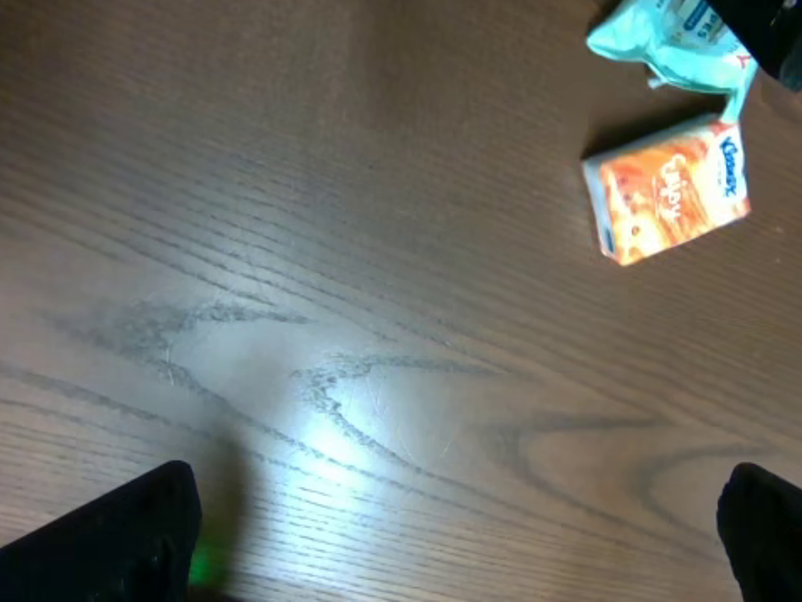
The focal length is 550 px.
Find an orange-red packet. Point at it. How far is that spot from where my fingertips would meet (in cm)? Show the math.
Where the fingertips would meet: at (451, 493), depth ≈ 9.5 cm
Orange-red packet: at (668, 191), depth ≈ 25.9 cm
Ahead = object depth - fingertip depth = 25.9 - 9.5 = 16.4 cm
Right of the fingertips ≈ 10.1 cm
Down from the fingertips ≈ -8.5 cm
Distance = √(ahead² + right² + down²) = √(16.4² + 10.1² + (-8.5)²) = 21.1 cm
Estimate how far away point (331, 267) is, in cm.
27.4
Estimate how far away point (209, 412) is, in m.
0.286
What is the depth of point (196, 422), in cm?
28.7
